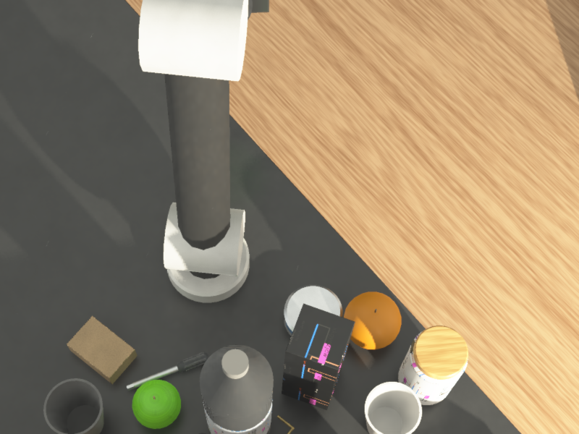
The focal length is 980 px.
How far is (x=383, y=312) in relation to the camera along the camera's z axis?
137.4 cm

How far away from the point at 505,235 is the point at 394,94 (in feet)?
1.41

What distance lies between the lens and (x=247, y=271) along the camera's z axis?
1.46 m

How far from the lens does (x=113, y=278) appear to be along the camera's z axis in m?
1.46

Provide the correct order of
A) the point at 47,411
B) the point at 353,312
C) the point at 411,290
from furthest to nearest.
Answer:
the point at 411,290 → the point at 353,312 → the point at 47,411

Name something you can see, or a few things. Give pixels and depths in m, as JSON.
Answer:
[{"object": "box", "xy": [102, 349], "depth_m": 1.383}, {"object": "jar", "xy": [434, 363], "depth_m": 1.274}]

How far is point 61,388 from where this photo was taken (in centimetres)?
131.0

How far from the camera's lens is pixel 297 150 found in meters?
2.25

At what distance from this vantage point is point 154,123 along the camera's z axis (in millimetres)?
1574

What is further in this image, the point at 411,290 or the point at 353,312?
the point at 411,290

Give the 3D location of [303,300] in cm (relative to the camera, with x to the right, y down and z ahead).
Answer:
(2.0, 12.1, 142.0)

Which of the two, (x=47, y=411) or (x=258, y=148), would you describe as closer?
(x=47, y=411)

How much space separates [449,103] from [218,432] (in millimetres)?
1270

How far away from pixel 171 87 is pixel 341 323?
0.37 metres

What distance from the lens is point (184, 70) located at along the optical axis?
1.02m

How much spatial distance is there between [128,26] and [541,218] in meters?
1.05

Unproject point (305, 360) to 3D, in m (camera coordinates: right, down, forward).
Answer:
(0.019, 0.177, 1.211)

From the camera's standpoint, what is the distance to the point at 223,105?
110.9 cm
